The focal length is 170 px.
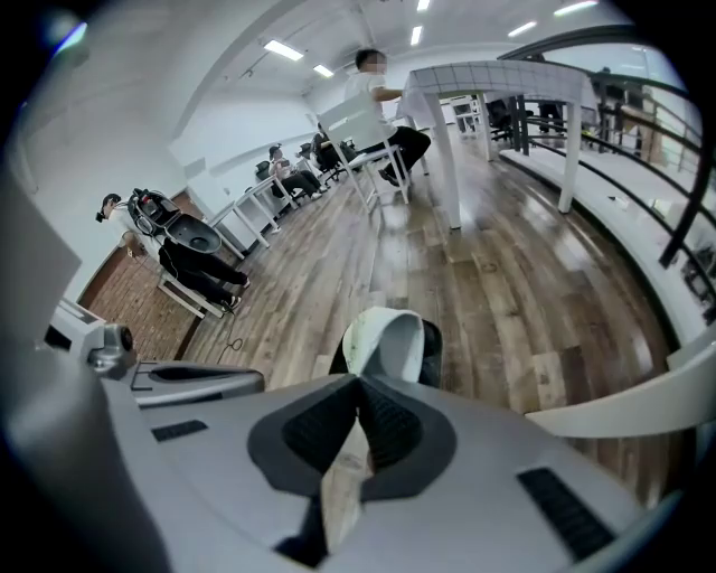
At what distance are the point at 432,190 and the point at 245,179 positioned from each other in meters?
3.030

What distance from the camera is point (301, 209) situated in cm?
260.0

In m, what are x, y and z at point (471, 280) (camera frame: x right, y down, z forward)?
(0.449, -0.036, 0.605)

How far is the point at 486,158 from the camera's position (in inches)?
49.10

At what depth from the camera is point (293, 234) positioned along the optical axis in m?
1.911

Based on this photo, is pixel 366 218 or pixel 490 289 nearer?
pixel 490 289

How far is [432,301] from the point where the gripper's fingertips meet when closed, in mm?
600

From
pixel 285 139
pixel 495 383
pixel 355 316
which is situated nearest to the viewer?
pixel 495 383

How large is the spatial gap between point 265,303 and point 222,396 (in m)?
1.264

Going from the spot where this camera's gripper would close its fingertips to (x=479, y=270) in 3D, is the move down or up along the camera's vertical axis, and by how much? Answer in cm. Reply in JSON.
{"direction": "up", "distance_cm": 13.2}

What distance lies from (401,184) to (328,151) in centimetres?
241.4

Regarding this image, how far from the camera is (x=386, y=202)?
4.520ft

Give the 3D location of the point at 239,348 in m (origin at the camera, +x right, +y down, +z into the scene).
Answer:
(-0.826, 0.411, 0.996)

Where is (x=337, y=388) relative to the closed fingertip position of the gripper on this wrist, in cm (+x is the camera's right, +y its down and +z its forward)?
(-0.6, 0.4, -1.9)

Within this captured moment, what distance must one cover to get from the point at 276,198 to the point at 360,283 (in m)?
3.152

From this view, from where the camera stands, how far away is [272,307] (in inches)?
43.93

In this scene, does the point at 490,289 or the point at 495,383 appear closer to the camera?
the point at 495,383

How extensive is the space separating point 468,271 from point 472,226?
1.087 feet

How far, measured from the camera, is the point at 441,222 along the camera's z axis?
90.5 cm

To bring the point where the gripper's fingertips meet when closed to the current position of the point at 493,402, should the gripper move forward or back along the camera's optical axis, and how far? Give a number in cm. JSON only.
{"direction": "forward", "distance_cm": 23.4}

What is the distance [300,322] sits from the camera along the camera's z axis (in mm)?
888

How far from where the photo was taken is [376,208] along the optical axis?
1.373 m

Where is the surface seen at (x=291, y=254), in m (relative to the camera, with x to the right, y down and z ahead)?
(-0.648, -0.332, 1.535)

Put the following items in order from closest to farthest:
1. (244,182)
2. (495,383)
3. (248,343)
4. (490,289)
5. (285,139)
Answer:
(495,383) < (490,289) < (248,343) < (244,182) < (285,139)

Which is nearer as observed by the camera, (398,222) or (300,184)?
(398,222)

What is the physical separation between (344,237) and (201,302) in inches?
60.26

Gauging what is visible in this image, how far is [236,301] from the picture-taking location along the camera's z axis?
4.808ft
